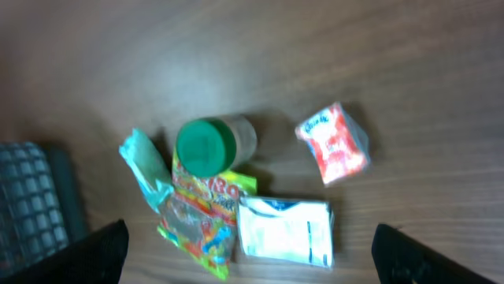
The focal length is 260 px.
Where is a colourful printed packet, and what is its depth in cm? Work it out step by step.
Position in the image: (336, 139)
Edges: (318, 112), (353, 172)
Span in pixels = sqrt((353 - 318)^2 + (172 - 112)^2) = 69 px
Real span ≈ 7.3 cm
Distance = focal length * real span / span in pixels = 260 * 7.3 / 69 = 27.5 cm
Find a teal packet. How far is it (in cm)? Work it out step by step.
Position in the image: (140, 155)
Edges: (130, 136), (164, 197)
Span in pixels = sqrt((164 - 130)^2 + (197 - 136)^2) = 70 px
Real span ≈ 10.9 cm
Distance = focal length * real span / span in pixels = 260 * 10.9 / 70 = 40.5 cm
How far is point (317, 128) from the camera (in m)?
0.273
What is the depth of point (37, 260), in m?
0.453
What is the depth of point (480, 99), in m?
0.237
